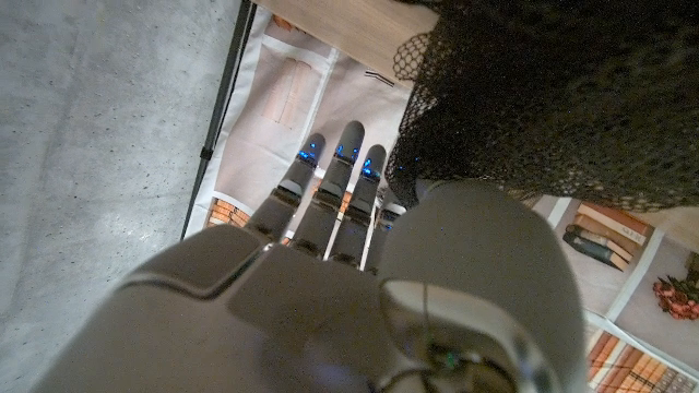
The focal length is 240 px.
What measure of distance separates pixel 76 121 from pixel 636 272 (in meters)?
1.050

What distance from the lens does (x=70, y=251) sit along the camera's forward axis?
21.22 inches

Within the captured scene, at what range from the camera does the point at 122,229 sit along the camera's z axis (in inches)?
24.70

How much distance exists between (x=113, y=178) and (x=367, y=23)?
0.624 m

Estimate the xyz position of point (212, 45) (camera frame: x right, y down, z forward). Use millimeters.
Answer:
(-353, -369, 606)

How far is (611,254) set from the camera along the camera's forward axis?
1.462 ft

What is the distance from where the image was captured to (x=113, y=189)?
55.6 centimetres

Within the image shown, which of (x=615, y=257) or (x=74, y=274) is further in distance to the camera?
(x=74, y=274)

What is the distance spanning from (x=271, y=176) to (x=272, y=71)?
0.212 metres

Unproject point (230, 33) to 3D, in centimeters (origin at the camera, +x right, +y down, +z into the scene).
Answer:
(-32.2, -41.6, 63.6)

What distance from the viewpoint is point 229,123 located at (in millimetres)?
571

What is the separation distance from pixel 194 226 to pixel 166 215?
18.7 centimetres

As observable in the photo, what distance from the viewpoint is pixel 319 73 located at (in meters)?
0.514

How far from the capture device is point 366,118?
19.92 inches

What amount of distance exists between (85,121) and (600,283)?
0.996 metres

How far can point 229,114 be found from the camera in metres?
0.569

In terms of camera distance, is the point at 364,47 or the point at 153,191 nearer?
the point at 364,47

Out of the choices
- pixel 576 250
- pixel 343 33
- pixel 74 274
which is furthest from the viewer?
pixel 74 274

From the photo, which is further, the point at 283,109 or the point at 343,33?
the point at 283,109

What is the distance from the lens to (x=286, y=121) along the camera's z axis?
542mm

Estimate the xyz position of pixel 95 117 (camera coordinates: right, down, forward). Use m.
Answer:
(-0.490, -0.154, 0.461)

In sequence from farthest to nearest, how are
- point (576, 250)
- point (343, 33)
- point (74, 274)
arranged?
point (74, 274), point (576, 250), point (343, 33)

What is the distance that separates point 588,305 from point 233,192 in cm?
77.9
